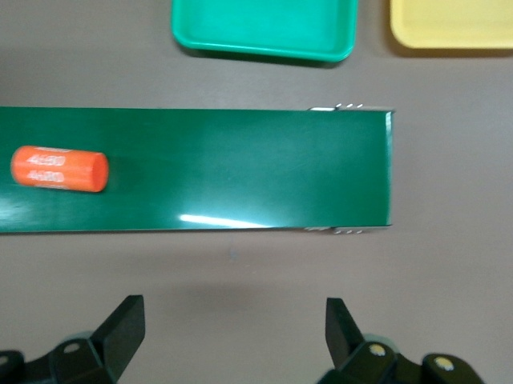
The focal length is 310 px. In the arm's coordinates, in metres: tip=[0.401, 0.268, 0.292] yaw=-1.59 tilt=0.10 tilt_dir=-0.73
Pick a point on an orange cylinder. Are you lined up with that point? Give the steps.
Orange cylinder: pixel (58, 168)
Spot straight below the gripper: (235, 226)
Gap right in the image ≈ -0.186 m
Gap up in the image ≈ 0.082 m
Image right, in the arm's axes = (cos(yaw), sin(yaw)) = (cos(-1.59), sin(-1.59)) = (-0.019, -1.000)
Image up, in the arm's axes = (-sin(yaw), cos(yaw)) = (1.000, -0.019)
Move = gap right × image right + gap up × image up = -0.186 × (-0.019, -1.000) + 0.082 × (1.000, -0.019) = (0.086, 0.184) m
New position = tip + move = (0.401, 0.268) + (0.086, 0.184) = (0.487, 0.452) m
Length of the move = √(0.086² + 0.184²) = 0.203 m
Lined up (within 0.02 m)? 0.203 ≥ 0.02, so no
